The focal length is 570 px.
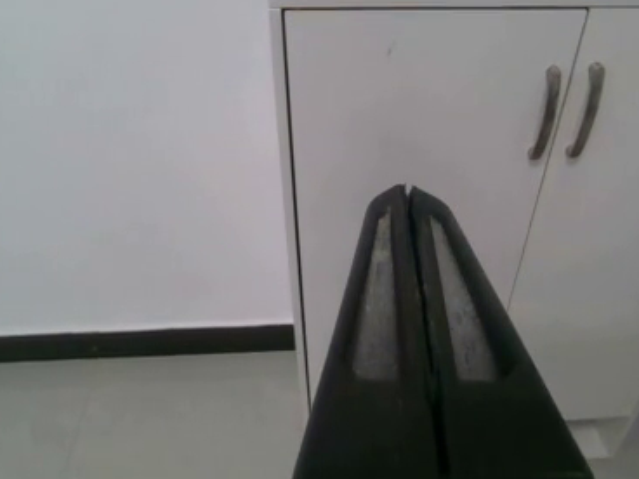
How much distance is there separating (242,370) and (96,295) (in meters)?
0.330

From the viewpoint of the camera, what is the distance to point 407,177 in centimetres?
59.7

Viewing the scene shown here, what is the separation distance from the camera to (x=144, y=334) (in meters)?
1.208

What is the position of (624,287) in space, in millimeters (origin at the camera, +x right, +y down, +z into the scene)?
(414, 65, 735)

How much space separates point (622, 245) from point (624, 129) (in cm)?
17.8

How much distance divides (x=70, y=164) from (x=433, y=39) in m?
0.681

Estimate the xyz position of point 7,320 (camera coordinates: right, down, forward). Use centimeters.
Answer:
(-62.7, 16.3, 118.7)

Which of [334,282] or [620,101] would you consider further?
[334,282]

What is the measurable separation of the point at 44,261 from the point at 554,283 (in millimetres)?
896

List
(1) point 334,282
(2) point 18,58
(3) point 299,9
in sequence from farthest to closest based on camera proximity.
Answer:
(2) point 18,58, (1) point 334,282, (3) point 299,9

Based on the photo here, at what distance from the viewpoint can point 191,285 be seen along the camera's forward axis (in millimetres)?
1140

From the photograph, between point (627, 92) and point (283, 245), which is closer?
point (627, 92)

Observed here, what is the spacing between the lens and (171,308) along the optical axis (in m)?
1.178

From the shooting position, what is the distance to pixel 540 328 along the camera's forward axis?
2.580 ft

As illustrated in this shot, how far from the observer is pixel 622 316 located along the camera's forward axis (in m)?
0.776

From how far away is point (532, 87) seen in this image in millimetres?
537

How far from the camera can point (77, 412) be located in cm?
116.9

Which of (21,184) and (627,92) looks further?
(21,184)

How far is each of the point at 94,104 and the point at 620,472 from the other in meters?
1.141

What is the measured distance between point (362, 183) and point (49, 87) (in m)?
0.542

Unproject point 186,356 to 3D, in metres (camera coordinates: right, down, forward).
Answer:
(-0.283, 0.253, 1.247)

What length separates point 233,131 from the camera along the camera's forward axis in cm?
91.2

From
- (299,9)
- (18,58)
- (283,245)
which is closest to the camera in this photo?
(299,9)
